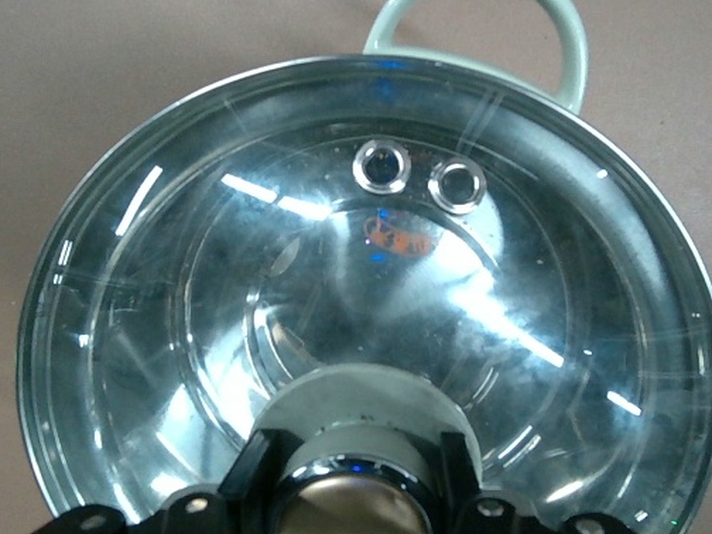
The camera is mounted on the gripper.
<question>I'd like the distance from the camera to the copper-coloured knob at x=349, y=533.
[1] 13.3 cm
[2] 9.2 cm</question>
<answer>[1]</answer>
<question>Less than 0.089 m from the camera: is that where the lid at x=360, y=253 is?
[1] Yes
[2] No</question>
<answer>[2]</answer>
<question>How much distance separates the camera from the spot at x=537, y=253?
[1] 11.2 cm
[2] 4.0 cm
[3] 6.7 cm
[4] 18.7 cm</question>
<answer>[4]</answer>
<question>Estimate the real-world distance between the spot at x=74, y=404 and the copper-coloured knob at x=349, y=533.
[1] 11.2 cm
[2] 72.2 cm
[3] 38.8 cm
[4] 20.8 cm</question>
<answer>[1]</answer>
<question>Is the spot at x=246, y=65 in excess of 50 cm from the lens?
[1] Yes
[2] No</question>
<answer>[2]</answer>
